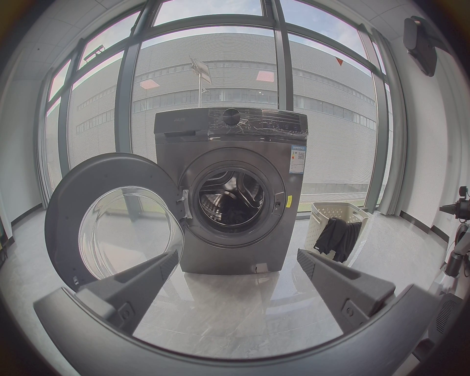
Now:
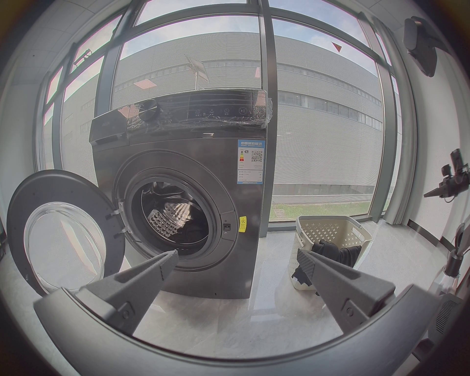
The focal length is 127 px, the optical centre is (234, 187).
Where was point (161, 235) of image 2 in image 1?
[212, 219]
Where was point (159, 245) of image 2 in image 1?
[215, 227]
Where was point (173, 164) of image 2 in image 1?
[247, 158]
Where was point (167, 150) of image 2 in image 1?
[244, 148]
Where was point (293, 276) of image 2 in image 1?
[315, 247]
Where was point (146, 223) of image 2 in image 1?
[200, 210]
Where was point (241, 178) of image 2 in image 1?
[291, 169]
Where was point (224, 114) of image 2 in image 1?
[285, 128]
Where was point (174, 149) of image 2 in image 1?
[249, 147]
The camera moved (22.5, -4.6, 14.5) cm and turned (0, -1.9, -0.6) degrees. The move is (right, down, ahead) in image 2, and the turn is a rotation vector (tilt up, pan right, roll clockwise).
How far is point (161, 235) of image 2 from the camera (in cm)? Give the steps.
Same point in image 1: (212, 219)
Lens distortion: too large to triangulate
Depth by eye ≈ 48.2 cm
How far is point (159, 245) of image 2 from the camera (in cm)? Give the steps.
Same point in image 1: (215, 227)
Lens distortion: too large to triangulate
Depth by eye ≈ 43.2 cm
